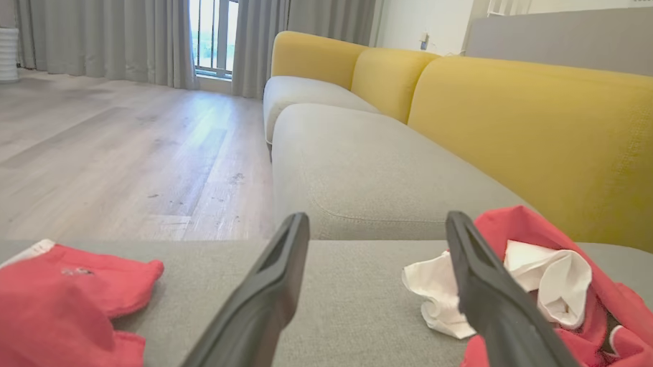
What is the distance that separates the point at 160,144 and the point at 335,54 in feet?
4.725

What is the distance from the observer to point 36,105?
2207 mm

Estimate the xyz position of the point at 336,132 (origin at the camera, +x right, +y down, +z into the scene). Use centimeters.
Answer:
(3.1, -14.9, 104.4)

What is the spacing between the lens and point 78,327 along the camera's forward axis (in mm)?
203

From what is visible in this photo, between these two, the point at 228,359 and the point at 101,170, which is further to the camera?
the point at 101,170

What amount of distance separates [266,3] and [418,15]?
1.575m

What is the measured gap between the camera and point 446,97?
1.330 metres

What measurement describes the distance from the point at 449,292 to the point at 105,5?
379.2 cm

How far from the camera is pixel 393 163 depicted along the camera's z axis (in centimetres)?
82.2

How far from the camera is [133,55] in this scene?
3334mm

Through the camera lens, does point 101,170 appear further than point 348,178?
Yes

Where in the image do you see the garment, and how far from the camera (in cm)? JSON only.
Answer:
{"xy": [633, 359], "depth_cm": 19.2}

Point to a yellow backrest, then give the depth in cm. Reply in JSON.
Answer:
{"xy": [562, 130], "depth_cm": 76.0}

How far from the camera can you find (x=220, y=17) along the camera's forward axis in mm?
3470

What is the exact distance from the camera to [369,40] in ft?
11.484

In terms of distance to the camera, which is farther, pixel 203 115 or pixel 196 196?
pixel 203 115

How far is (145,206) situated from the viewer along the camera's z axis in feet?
4.079

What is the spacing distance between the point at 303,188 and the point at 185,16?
3179 millimetres

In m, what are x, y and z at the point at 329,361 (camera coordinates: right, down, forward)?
(0.002, 0.129, 0.250)
